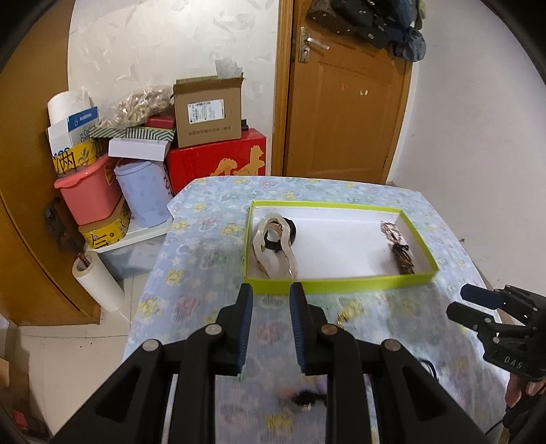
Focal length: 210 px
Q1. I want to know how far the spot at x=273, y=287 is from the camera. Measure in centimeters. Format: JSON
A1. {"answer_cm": 23.3}

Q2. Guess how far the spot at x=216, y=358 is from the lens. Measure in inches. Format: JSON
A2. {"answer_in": 2.6}

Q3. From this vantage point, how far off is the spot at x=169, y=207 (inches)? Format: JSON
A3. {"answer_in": 18.0}

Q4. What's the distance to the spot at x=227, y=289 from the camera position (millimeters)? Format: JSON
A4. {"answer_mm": 248}

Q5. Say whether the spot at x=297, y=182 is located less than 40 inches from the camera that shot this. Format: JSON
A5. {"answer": true}

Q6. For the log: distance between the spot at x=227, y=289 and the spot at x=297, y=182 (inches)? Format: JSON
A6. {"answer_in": 11.7}

